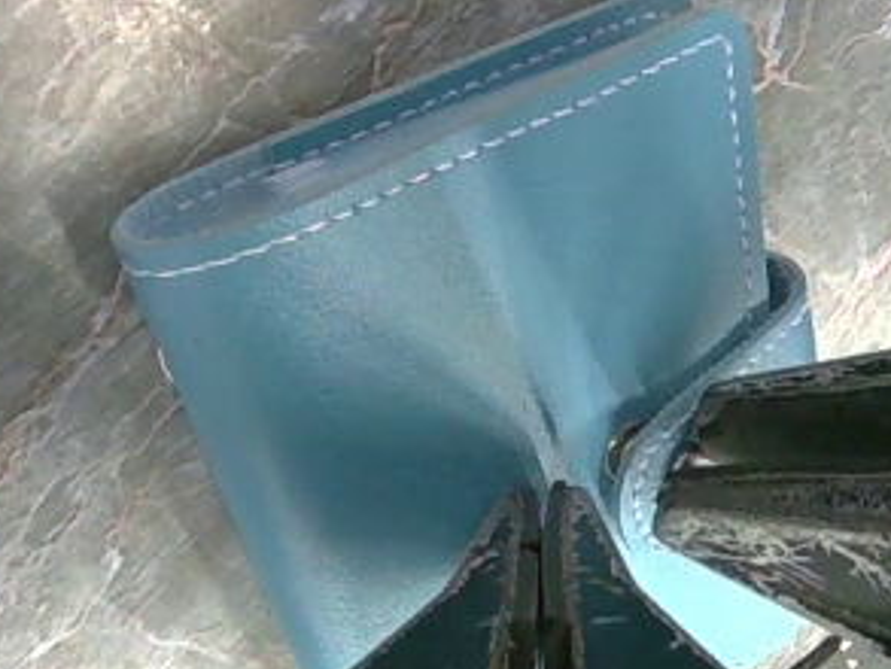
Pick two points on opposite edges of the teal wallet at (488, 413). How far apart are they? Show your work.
Actual size ≈ 8.0 cm
Opposite edges: (231, 517), (805, 287)
Size in the image = sqrt((805 - 231)^2 + (517 - 287)^2) = 618 px
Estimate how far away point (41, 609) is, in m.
0.14
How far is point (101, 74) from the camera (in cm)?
11.8
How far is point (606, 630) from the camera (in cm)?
9.7
